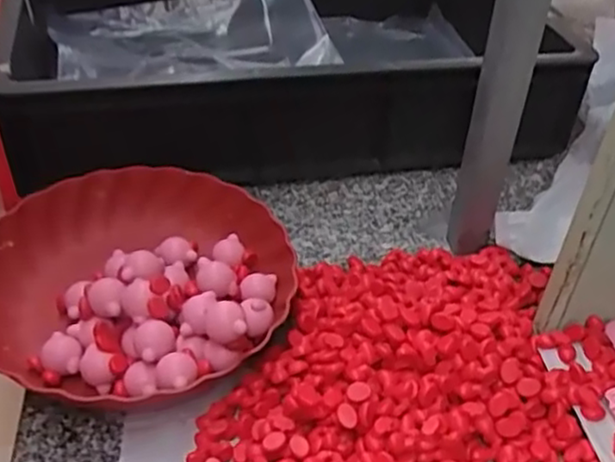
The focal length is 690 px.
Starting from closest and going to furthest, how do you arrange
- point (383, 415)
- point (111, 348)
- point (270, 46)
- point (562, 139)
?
point (383, 415), point (111, 348), point (562, 139), point (270, 46)

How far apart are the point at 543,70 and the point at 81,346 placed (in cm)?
51.8

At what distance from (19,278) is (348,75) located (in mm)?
333

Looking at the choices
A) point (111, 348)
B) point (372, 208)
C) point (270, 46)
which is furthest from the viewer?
point (270, 46)

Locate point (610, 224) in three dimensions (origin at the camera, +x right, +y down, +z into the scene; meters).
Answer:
(0.211, -0.005, 0.470)

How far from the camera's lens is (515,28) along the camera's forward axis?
1.650 feet

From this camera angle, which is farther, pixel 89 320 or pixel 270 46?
pixel 270 46

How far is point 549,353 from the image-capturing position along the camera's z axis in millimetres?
526

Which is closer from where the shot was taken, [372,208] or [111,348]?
[111,348]

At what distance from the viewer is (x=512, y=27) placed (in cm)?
50.5

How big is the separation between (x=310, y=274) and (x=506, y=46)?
24.1 centimetres

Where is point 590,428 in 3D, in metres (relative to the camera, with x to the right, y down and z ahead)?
(0.199, 0.139, 0.467)

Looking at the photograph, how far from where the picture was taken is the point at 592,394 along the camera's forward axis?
1.550ft

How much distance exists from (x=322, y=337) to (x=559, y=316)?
0.184 m

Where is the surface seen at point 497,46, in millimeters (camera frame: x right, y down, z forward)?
(146, -142, 530)

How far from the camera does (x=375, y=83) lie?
643mm

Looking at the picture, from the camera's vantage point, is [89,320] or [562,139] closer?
[89,320]

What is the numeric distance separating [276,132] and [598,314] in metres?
0.322

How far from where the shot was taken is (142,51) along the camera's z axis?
0.927 meters

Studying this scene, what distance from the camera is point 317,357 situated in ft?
1.653

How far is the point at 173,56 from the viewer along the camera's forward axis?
93.2cm

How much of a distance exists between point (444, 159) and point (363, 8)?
1.289 feet

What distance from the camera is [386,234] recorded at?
660 millimetres
